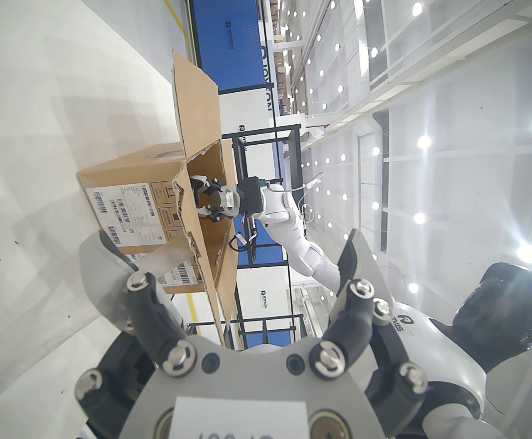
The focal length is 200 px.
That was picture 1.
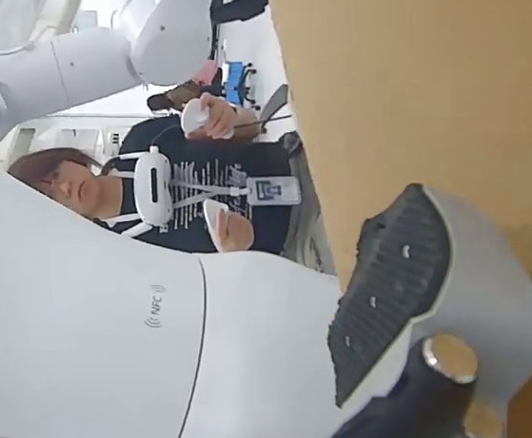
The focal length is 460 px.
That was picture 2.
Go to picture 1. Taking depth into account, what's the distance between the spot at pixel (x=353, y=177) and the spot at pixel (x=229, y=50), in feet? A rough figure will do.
14ft
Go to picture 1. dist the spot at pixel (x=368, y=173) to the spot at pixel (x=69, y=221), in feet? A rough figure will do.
20ft
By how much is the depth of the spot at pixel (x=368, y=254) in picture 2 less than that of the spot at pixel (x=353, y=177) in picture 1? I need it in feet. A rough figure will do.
18ft
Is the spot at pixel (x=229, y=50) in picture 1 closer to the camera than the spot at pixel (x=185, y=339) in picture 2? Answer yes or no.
No
